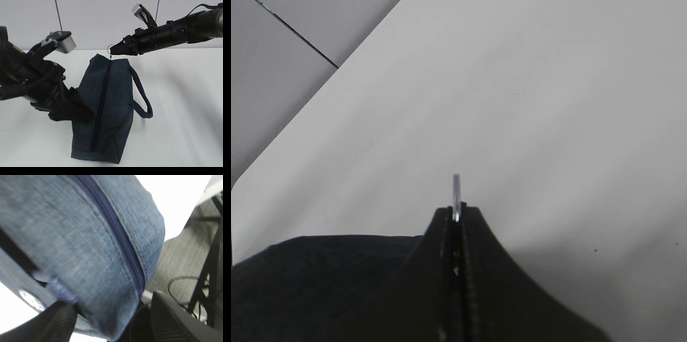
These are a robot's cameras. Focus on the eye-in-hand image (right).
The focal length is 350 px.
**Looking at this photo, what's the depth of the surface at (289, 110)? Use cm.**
69.9 cm

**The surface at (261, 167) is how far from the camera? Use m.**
0.677 m

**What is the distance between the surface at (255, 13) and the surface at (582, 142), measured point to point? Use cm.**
58.0 cm

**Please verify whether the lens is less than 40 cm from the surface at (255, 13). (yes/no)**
No

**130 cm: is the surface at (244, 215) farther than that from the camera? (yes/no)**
No

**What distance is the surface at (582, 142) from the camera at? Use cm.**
30.2 cm

